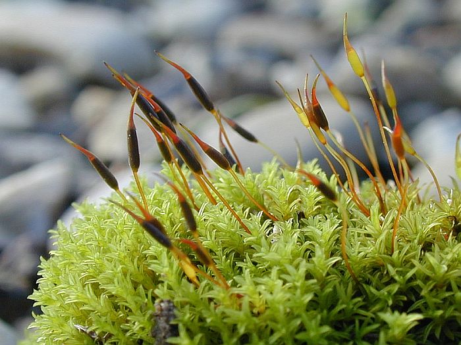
Can you tell how far the grey stone at column 286, row 131 is from the camera (meters)? Tell me briefly. Answer: The range from the camera to the grey stone at column 286, row 131 is 0.179 m.
Can you tell how far the pebble at column 398, row 71 is from the camera (meters)? Tell me briefly. Answer: The range from the camera to the pebble at column 398, row 71 is 0.234 m.
Can you tell how far the surface at column 431, row 106 is from the camera (meters)? Tell me briefly. Answer: The range from the camera to the surface at column 431, row 106 is 0.243 m.
Can you tell how far the surface at column 14, row 39 is from the camera (meters)? Tell me briefly. Answer: The range from the camera to the surface at column 14, row 39 is 0.316 m.
Can you tell how far the surface at column 78, row 87 is from the camera (meters)? Tell me briefly. Answer: The range from the camera to the surface at column 78, row 87 is 0.298 m.
Can you tell how far the surface at column 112, row 154 is from the camera (meters)? Tell me briefly. Answer: The range from the camera to the surface at column 112, row 154 is 0.225 m.
